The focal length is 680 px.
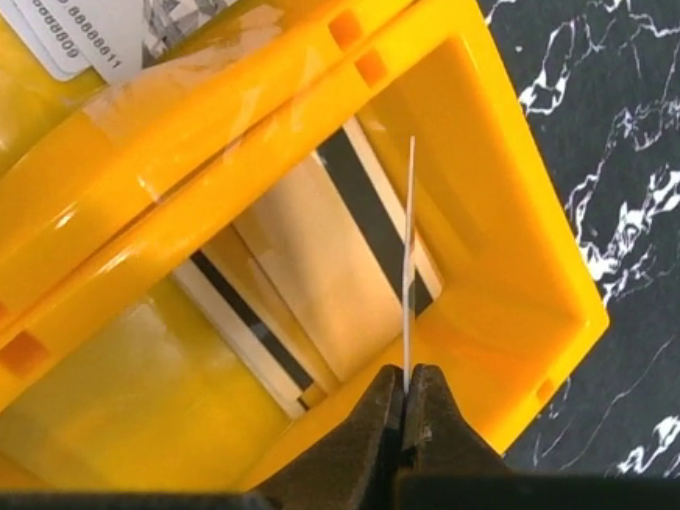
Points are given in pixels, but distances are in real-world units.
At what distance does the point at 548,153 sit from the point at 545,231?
11.7 centimetres

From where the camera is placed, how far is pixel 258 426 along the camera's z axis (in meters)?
0.237

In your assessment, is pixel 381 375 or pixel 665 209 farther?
pixel 665 209

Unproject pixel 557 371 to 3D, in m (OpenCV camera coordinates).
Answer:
(0.068, 0.036, 0.201)

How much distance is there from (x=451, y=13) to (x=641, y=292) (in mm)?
244

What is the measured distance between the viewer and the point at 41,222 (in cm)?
12.6

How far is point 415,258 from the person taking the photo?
0.251 m

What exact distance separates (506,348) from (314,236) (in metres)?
0.073

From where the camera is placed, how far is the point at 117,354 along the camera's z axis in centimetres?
21.0

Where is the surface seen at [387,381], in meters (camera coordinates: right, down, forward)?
(0.009, 0.024, 0.127)

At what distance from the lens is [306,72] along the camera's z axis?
14.3 centimetres

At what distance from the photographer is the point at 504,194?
18.9 centimetres

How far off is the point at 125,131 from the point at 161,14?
0.071 meters

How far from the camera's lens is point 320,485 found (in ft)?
0.258

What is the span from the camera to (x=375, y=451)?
91 mm

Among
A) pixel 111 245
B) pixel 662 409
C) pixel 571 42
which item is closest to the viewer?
pixel 111 245

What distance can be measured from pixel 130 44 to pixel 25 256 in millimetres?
91

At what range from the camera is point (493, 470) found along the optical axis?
0.080 m

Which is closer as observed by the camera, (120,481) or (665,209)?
(120,481)

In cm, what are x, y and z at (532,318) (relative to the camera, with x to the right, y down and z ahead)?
(6.4, 2.1, 21.8)

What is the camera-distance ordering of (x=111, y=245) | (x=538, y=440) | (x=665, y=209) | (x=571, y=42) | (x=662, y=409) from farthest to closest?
1. (x=662, y=409)
2. (x=665, y=209)
3. (x=538, y=440)
4. (x=571, y=42)
5. (x=111, y=245)

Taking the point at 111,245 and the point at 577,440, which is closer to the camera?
the point at 111,245

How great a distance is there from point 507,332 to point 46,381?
140mm
